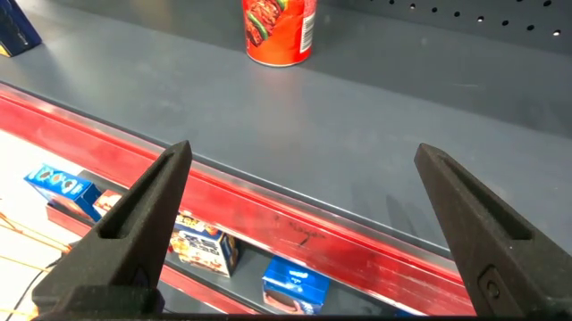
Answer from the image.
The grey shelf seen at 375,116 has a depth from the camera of 0.28m.
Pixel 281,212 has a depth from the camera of 0.22m.
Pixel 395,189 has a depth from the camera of 0.22m.
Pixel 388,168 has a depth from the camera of 0.23m.
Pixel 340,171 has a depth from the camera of 0.23m.
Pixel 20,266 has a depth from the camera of 1.05m.
